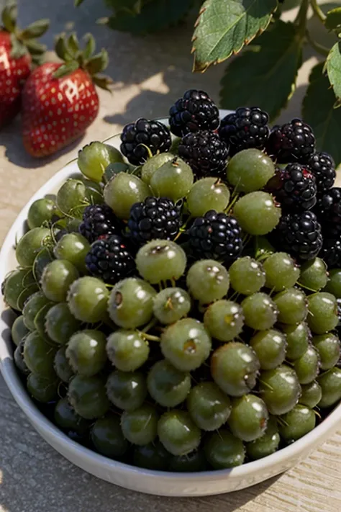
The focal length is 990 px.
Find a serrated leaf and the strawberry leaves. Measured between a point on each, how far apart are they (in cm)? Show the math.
Serrated leaf: pixel (265, 72), depth ~ 43.0 cm
Strawberry leaves: pixel (82, 58), depth ~ 43.6 cm
Offset across the image ~ 8.0 cm
Depth offset = 43.6 - 43.0 = 0.6 cm
Straight-line distance = sqrt(offset across the image**2 + depth offset**2) = sqrt(8.0**2 + 0.6**2) = 8.0 cm
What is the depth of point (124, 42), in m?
0.485
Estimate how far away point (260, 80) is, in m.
0.430
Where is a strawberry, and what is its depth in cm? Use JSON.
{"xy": [62, 97], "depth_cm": 43.0}
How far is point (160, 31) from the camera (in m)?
0.488
